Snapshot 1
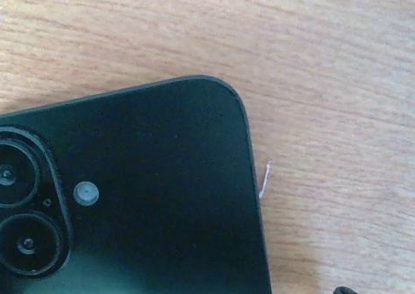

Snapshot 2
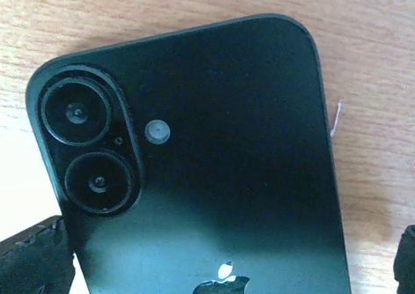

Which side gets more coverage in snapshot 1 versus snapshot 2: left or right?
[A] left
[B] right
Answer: [B] right
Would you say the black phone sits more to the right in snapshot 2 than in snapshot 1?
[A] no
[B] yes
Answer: [B] yes
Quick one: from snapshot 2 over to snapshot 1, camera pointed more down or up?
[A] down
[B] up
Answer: [B] up
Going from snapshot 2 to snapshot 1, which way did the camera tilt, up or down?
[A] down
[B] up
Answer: [B] up
